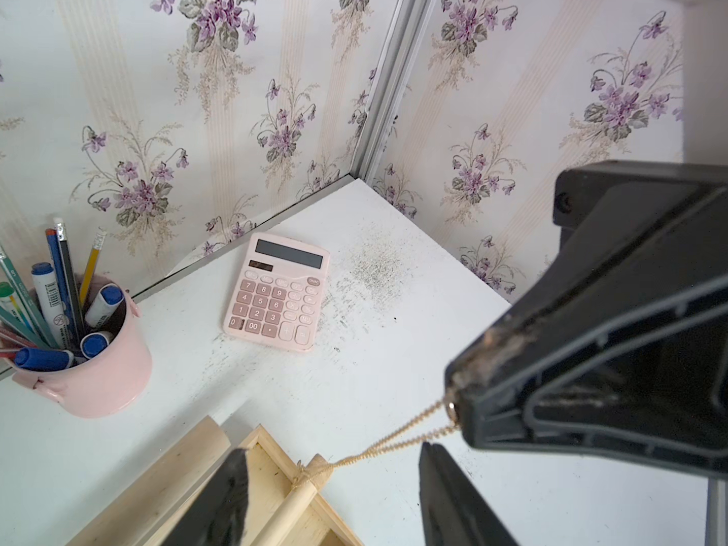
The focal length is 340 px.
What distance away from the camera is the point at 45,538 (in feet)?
0.919

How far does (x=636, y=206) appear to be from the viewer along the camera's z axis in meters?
0.096

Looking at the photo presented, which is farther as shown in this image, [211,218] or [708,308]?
[211,218]

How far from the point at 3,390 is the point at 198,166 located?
30.1cm

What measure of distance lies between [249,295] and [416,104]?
42.7cm

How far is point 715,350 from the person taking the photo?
0.282 feet

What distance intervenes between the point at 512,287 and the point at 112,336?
0.635m

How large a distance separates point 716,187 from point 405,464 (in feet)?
1.304

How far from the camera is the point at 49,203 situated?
29.9 cm

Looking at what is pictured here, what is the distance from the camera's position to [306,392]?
0.421m

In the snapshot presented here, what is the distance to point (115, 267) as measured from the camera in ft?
1.292

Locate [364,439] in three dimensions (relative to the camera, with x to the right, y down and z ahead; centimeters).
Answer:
(-0.1, 18.6, 41.1)

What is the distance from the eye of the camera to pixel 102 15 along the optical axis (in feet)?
0.826

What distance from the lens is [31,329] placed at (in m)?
0.278

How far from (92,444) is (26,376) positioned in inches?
4.38

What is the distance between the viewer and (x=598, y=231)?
94 millimetres

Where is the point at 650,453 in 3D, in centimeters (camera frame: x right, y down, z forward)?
(6.9, 4.1, 8.9)

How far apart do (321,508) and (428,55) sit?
23.97 inches

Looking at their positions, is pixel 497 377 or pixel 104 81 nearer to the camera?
pixel 497 377

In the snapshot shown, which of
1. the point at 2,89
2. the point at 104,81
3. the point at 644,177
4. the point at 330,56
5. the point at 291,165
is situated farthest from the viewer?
the point at 291,165

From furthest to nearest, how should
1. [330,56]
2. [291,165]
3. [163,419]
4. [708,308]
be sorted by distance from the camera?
[291,165]
[330,56]
[163,419]
[708,308]

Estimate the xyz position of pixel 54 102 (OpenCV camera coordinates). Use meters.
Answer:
(-0.253, -0.131, 0.259)

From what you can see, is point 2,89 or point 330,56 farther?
point 330,56
